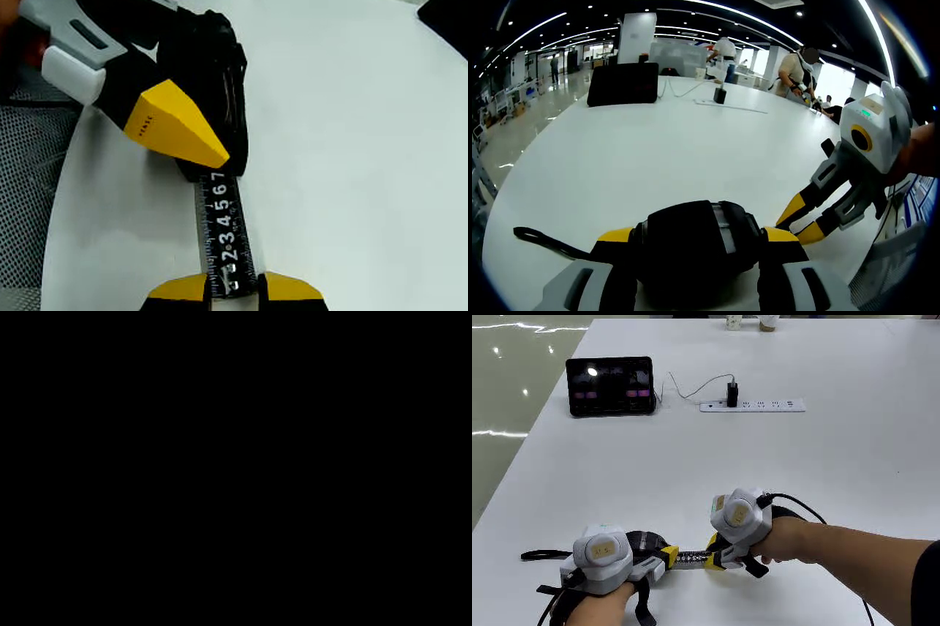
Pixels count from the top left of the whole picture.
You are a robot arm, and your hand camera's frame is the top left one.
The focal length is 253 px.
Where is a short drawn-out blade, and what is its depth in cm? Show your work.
Position in the image: (223, 227)
Opposite edges: (204, 239), (246, 231)
Size in pixels = sqrt((246 - 204)**2 + (239 - 231)**2) = 43 px
Physical size ~ 2.1 cm
Depth = focal length * physical size / size in pixels = 253 * 2.1 / 43 = 12.4 cm
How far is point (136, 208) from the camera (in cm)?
15.6
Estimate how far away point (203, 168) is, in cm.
15.1
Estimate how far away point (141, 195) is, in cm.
16.2
